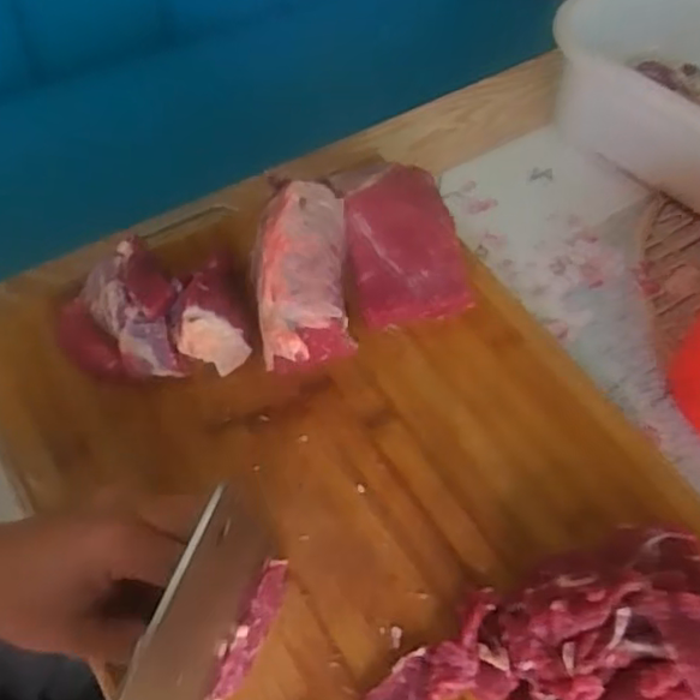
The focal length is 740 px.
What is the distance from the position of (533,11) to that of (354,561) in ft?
4.332

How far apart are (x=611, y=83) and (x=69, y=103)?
1209 millimetres

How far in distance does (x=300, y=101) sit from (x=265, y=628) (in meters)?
1.400

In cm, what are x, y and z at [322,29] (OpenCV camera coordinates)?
(-5.7, -65.3, 151.4)

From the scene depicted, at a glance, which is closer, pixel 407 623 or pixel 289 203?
pixel 407 623

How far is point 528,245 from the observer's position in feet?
2.093

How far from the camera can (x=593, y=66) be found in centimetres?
62.0

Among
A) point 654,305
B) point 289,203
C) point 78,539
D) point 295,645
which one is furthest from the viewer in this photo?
point 654,305

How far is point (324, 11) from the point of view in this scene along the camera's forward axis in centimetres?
149.5

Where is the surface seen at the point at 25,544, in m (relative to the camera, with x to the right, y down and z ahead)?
(-0.155, 0.093, 0.353)

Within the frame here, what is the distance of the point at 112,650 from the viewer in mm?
359

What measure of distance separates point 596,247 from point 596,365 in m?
0.116

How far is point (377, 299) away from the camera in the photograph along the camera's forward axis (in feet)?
1.651

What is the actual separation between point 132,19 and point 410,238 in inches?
48.81

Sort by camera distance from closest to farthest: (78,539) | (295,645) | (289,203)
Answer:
(78,539)
(295,645)
(289,203)

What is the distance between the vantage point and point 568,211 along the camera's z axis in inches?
25.23

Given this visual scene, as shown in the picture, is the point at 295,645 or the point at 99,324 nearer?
the point at 295,645

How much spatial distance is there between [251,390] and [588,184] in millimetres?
358

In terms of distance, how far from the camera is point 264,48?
153.6 centimetres

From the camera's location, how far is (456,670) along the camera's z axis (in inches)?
15.14

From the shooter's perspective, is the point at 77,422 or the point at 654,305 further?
the point at 654,305

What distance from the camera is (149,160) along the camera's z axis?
1623mm

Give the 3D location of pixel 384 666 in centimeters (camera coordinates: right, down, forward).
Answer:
(1.8, 16.6, 39.2)
